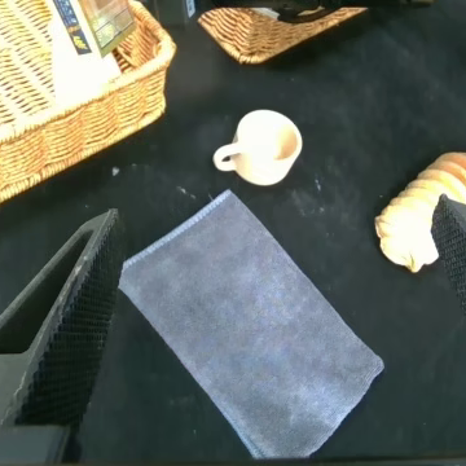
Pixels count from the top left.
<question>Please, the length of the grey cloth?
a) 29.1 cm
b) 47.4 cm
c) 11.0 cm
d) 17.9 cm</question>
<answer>d)</answer>
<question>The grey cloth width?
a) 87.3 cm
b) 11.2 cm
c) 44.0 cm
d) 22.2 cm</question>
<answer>b)</answer>
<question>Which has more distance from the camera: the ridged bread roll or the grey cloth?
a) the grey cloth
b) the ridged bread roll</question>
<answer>b)</answer>
